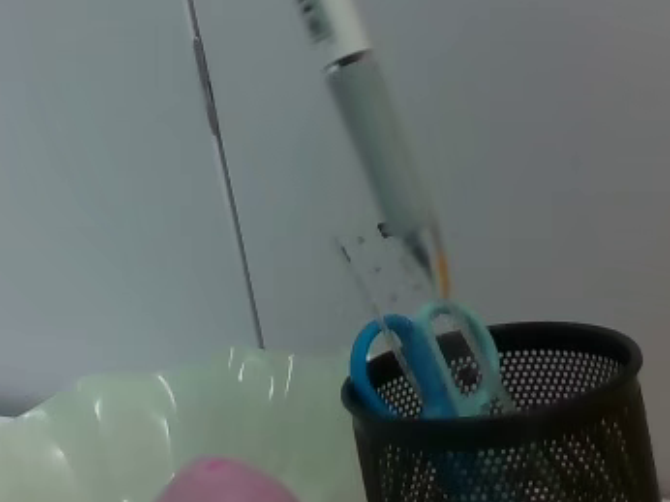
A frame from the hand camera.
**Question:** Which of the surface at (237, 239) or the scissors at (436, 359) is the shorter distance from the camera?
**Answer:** scissors at (436, 359)

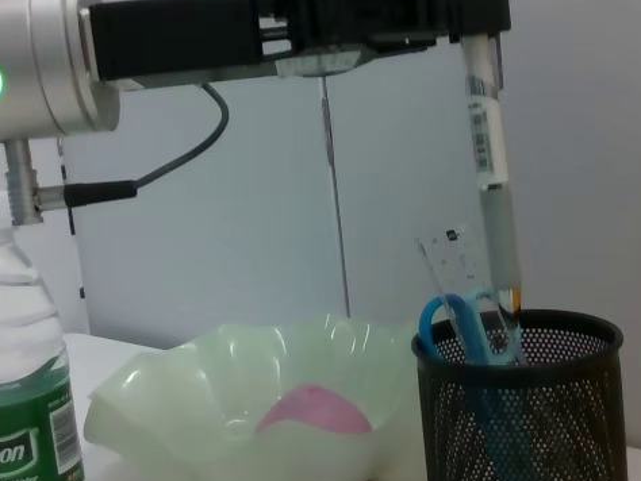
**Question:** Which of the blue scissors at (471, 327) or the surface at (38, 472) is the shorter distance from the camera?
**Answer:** blue scissors at (471, 327)

